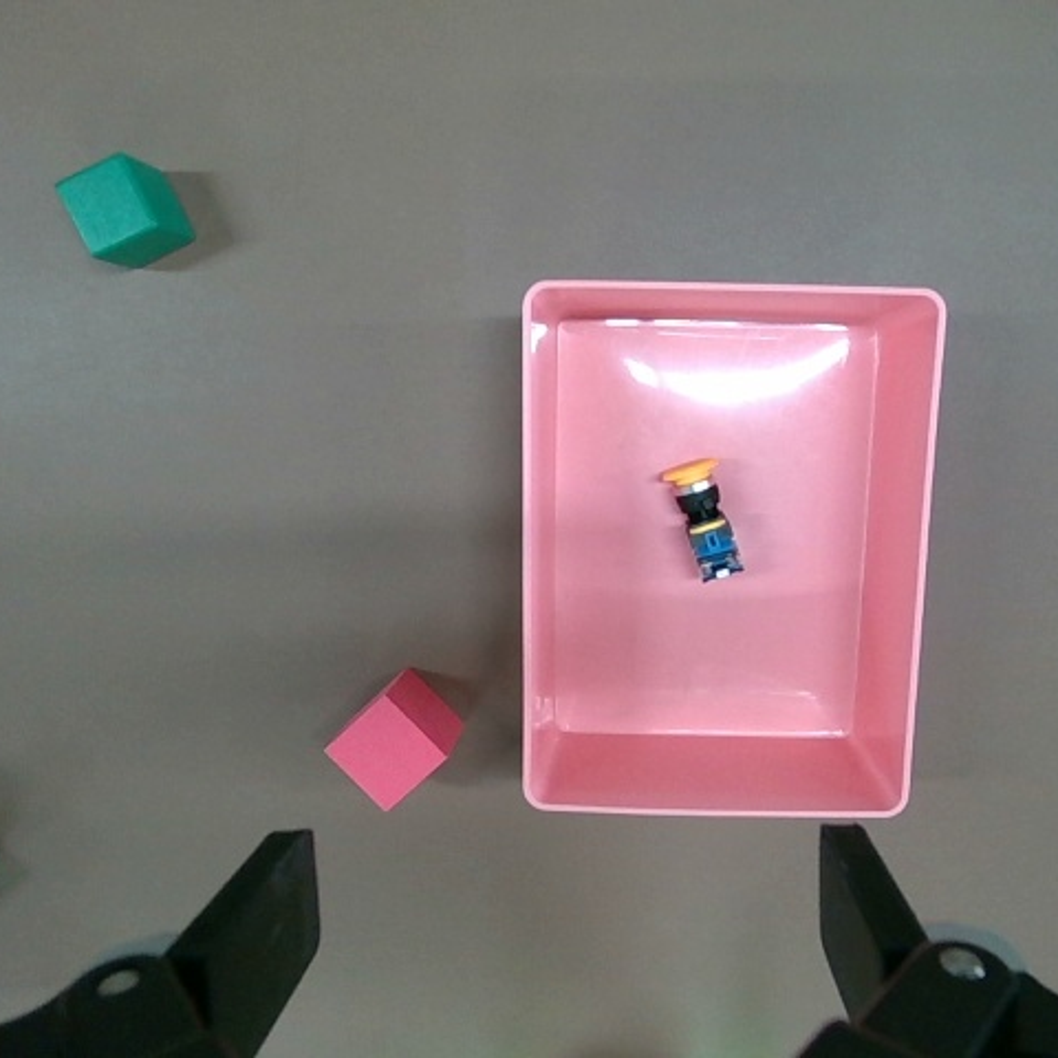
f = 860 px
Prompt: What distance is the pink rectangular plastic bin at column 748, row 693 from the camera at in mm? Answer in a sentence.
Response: The pink rectangular plastic bin at column 748, row 693 appears at a camera distance of 620 mm.

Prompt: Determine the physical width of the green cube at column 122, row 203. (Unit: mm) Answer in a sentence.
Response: Width-wise, the green cube at column 122, row 203 comes in at 65 mm.

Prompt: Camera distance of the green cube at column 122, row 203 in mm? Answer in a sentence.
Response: The green cube at column 122, row 203 sits 526 mm from the camera.

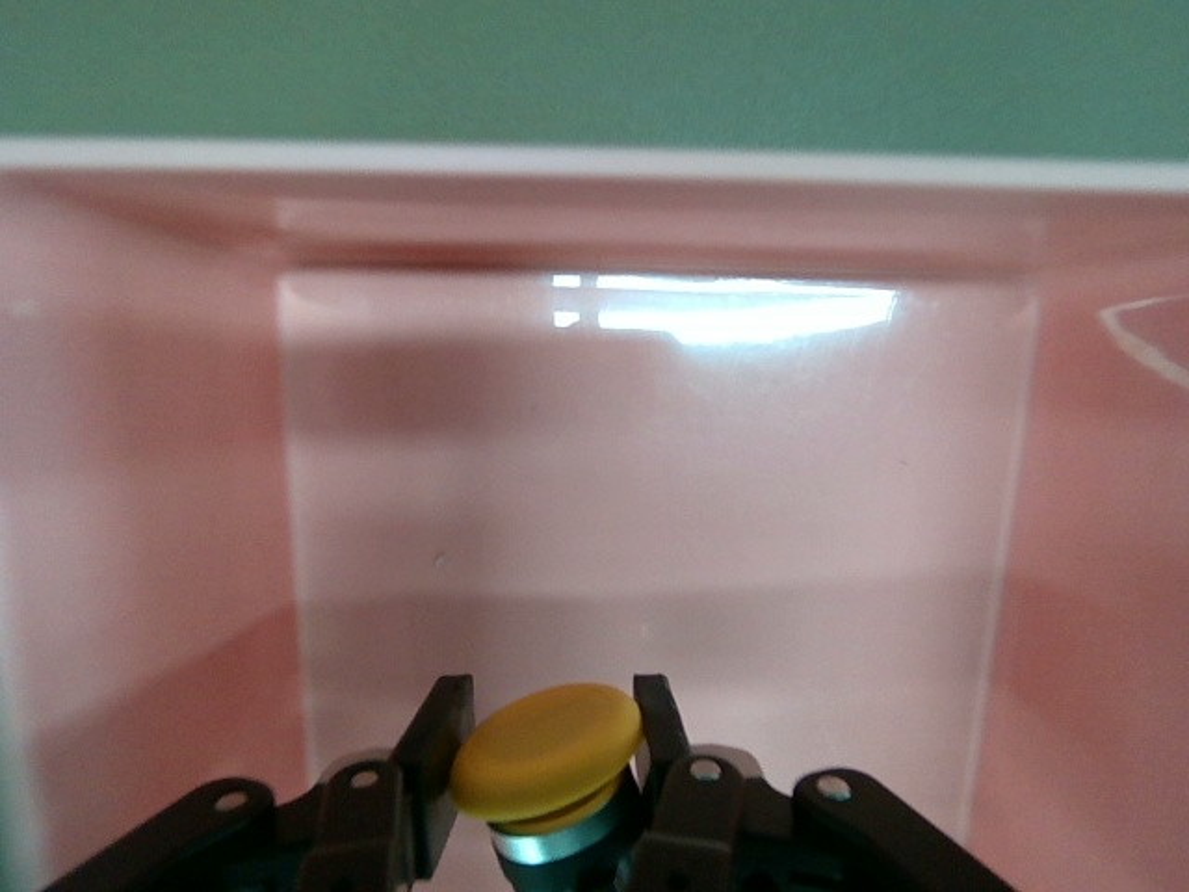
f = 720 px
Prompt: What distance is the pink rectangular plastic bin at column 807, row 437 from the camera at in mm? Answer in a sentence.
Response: The pink rectangular plastic bin at column 807, row 437 appears at a camera distance of 211 mm.

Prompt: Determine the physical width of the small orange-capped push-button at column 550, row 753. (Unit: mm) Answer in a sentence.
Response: Width-wise, the small orange-capped push-button at column 550, row 753 comes in at 37 mm.

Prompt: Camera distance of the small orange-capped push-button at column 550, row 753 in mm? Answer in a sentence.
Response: The small orange-capped push-button at column 550, row 753 sits 130 mm from the camera.

